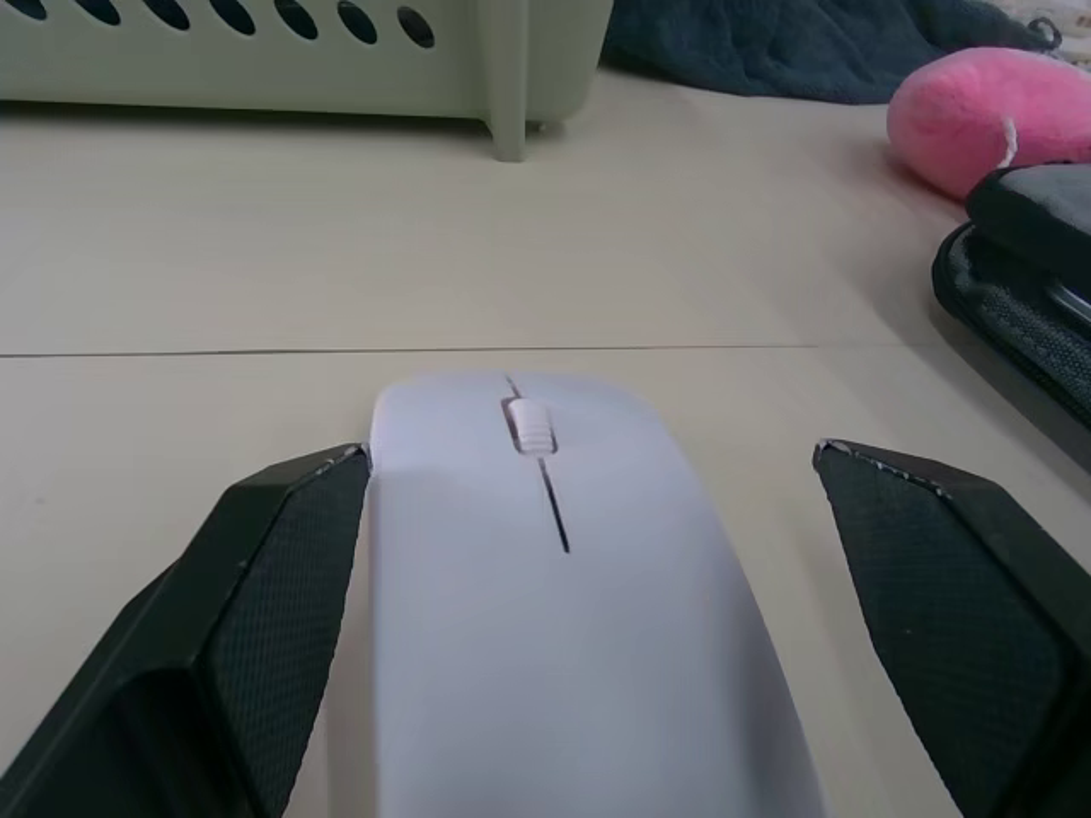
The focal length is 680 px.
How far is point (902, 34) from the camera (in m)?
0.348
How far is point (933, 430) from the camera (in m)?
0.168
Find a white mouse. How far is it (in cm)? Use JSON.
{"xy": [577, 665], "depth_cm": 8.4}
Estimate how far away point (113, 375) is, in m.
0.147
